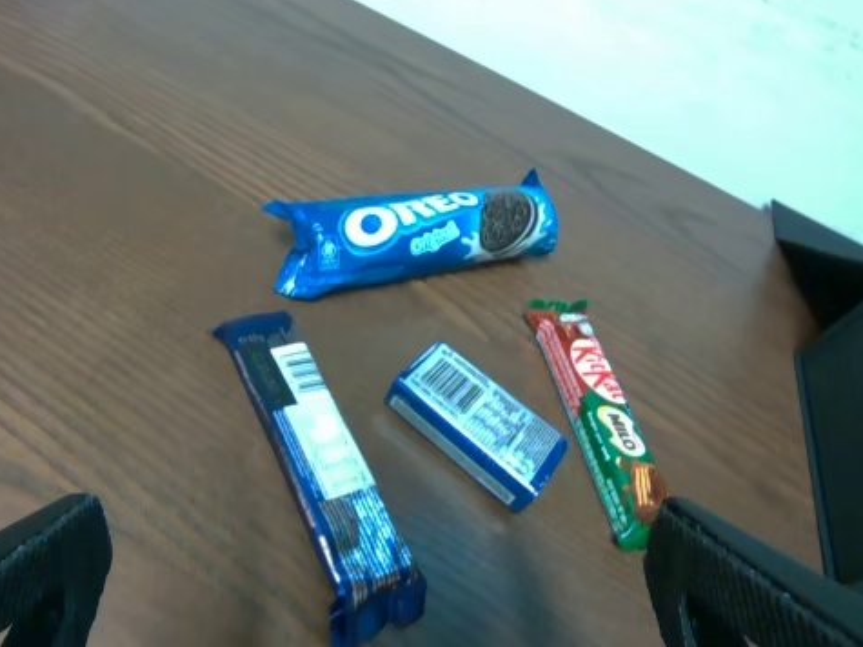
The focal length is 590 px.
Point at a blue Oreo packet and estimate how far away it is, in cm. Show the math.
Position in the image: (378, 238)
Endpoints: (409, 192), (419, 275)
Span in the image = √((419 − 409)² + (275 − 192)²) = 84 px
Physical span ≈ 4.5 cm
Depth = focal length × physical span / span in the image = 590 × 4.5 / 84 = 31.6 cm
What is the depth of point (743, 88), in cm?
52.4
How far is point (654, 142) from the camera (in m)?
0.57
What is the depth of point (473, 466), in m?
0.26
